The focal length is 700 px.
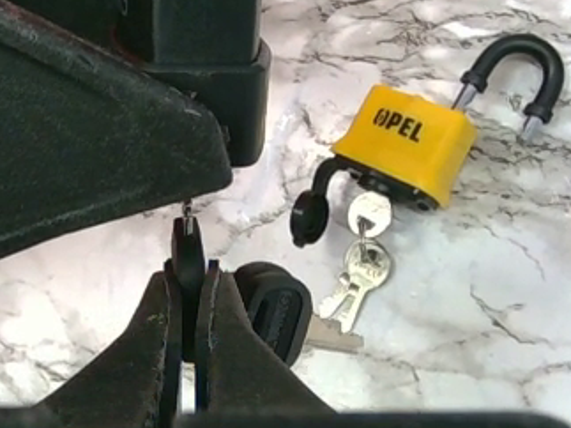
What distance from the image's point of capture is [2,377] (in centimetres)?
39.1

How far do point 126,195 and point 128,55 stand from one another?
0.081 feet

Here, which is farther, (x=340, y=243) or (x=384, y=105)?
(x=340, y=243)

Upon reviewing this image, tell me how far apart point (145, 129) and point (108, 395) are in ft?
0.124

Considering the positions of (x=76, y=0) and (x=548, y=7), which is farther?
(x=548, y=7)

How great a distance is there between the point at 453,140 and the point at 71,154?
19.4 centimetres

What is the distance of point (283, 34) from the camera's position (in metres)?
0.337

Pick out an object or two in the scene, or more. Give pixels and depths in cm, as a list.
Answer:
- key (184, 241): 14.0 cm
- yellow padlock (409, 144): 27.0 cm

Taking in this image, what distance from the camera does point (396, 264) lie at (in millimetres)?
295

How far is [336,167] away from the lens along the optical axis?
295 mm

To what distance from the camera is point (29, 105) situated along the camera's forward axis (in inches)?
3.69

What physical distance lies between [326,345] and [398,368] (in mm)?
33

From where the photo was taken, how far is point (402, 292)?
293 millimetres

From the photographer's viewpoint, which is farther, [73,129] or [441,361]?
[441,361]

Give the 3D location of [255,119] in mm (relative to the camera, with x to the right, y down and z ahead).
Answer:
(-5, -15, 109)

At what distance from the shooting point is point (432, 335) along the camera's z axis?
285 millimetres

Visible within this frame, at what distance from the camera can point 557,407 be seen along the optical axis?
10.27 inches

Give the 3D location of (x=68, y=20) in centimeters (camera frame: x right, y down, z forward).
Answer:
(-4.8, -4.3, 14.8)
